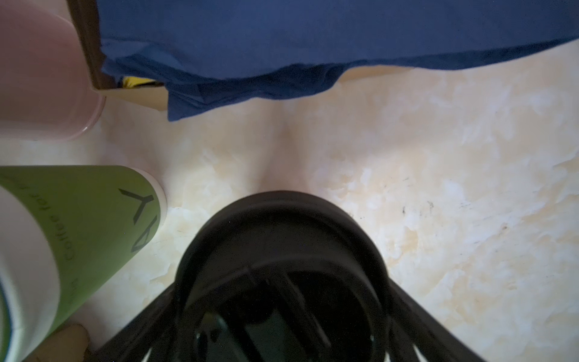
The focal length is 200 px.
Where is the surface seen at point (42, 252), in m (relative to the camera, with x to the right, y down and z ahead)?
(-0.093, 0.028, 0.078)

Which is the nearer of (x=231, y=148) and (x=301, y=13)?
(x=301, y=13)

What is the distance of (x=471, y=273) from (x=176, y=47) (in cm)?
26.3

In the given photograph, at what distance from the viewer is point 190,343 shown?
0.070 metres

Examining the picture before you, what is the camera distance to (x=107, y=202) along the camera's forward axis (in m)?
0.115

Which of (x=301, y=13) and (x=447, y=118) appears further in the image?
(x=447, y=118)

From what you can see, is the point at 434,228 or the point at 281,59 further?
the point at 434,228

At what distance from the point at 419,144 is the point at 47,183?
23.3 centimetres

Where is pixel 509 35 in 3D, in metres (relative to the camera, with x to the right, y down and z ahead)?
(0.091, -0.051, 0.080)

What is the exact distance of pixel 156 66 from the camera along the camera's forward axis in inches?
3.48

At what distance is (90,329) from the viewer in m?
0.189

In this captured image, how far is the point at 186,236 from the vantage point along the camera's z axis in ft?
0.582

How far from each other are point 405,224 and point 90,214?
215 mm

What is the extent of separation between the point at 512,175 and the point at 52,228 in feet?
0.975

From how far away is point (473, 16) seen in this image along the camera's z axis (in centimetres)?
8.1

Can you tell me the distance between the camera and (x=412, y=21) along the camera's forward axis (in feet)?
0.265

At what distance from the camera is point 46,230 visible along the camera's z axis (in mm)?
82
